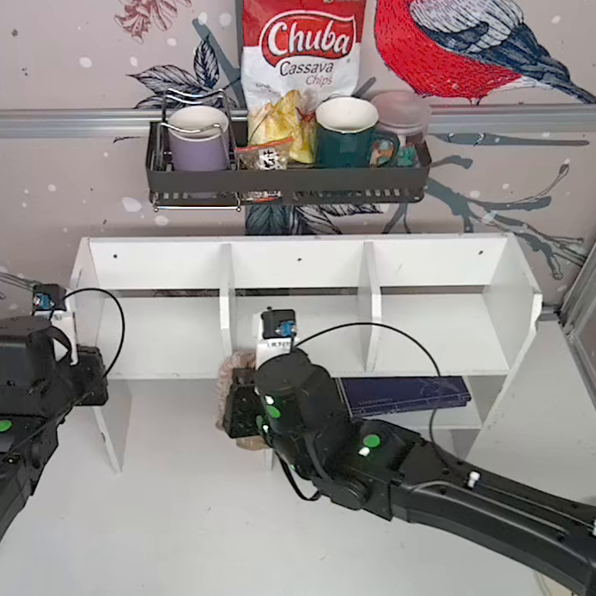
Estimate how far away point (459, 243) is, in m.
0.838
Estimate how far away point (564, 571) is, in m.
0.477
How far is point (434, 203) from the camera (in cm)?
111.2
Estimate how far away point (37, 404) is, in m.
0.614
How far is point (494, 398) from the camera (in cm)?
87.9
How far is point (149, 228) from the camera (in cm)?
114.1
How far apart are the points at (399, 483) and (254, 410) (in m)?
0.197
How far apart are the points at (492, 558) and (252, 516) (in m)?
0.495
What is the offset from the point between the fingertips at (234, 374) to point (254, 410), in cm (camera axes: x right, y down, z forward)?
2.3, 3.8, -10.3
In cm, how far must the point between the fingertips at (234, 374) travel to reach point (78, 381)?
19.1
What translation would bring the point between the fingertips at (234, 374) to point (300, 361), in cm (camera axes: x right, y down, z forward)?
6.5, -1.3, -19.7
